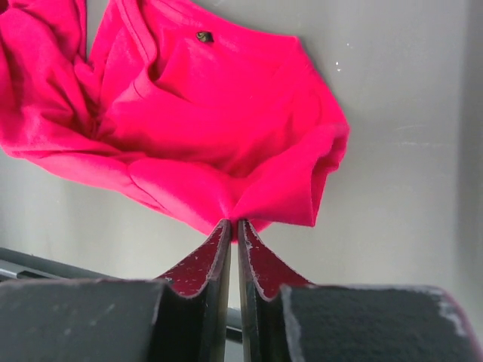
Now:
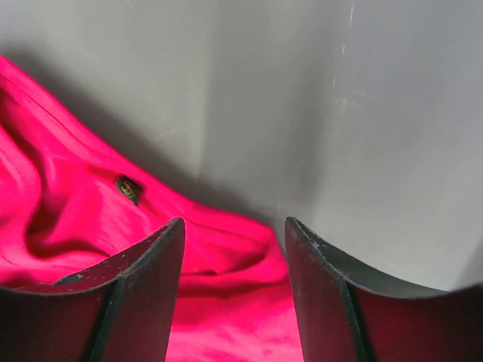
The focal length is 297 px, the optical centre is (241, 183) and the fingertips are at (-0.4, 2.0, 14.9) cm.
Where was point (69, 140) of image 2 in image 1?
[171, 13]
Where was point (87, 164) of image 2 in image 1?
[183, 29]
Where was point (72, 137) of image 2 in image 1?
[173, 10]
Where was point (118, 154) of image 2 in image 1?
[199, 11]
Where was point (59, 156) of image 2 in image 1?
[166, 27]
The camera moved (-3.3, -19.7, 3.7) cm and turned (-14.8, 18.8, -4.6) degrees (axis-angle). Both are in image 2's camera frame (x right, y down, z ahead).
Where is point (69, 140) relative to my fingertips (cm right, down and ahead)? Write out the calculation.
Same point in image 1: (171, 13)
Lens distortion: small
Without the rotation = (171, 13) rotated by (14.8, -18.8, 4.6) degrees = (45, -166)
Parallax in y = -166 - 140 = -306 px
Pixels from centre = -166 - 183 = -349 px
Depth = (focal length * move down - pixels from centre * move ahead) / parallax = (297 * (-19.7) - (-349) * 3.7) / (-306) = (-5850.9 - (-1291.3)) / (-306) = -4559.6 / (-306) = 14.9 cm
Right of the camera ~ -8.8 cm
Down from the camera ~ -2.2 cm
From the fingertips = (right, down, depth) - fingertips = (-8.8, -2.2, 14.9) - (-0.4, 2.0, 14.9) = (-8.4, -4.2, 0.0) cm
Between the fingers? no
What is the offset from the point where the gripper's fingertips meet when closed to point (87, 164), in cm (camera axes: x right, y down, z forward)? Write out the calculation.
Same point in image 1: (183, 29)
Lens distortion: small
Without the rotation = (183, 29) rotated by (14.8, -18.8, 4.6) degrees = (65, -132)
Parallax in y = -132 - 164 = -296 px
Pixels from centre = -132 - 183 = -315 px
Depth = (focal length * move down - pixels from centre * move ahead) / parallax = (297 * (-19.7) - (-315) * 3.7) / (-296) = (-5850.9 - (-1165.5)) / (-296) = -4685.4 / (-296) = 15.8 cm
Right of the camera = (x - centre x) * depth / focal length = (87 - 241) * 15.8 / 297 = -8.2 cm
Down from the camera = (y - centre y) * depth / focal length = (164 - 183) * 15.8 / 297 = -1.0 cm
From the fingertips = (right, down, depth) - fingertips = (-8.2, -1.0, 15.8) - (-0.4, 2.0, 14.9) = (-7.8, -3.0, 0.9) cm
Between the fingers? no
